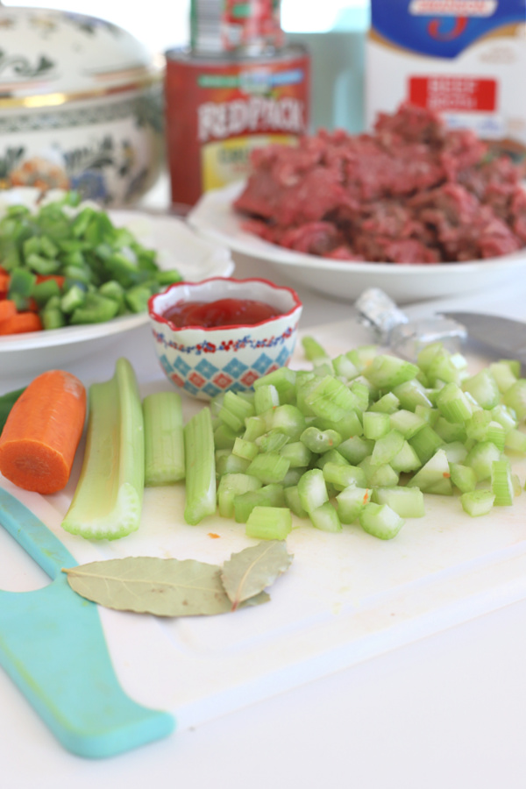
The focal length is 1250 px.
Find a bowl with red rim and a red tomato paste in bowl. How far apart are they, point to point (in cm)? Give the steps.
Bowl with red rim: pixel (223, 333), depth ≈ 61.1 cm
Red tomato paste in bowl: pixel (220, 313), depth ≈ 63.6 cm
Gap across the image ≈ 1.2 cm
Depth gap = 63.6 − 61.1 = 2.5 cm
Total distance = √(gap across the image² + depth gap²) = √(1.2² + 2.5²) = 2.8 cm
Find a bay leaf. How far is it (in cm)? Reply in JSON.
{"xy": [152, 585], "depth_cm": 50.4}
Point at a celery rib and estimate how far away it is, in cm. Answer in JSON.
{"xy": [111, 460], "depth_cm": 56.9}
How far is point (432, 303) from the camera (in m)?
0.784
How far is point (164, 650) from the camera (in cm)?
48.0
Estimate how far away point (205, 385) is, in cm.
62.8
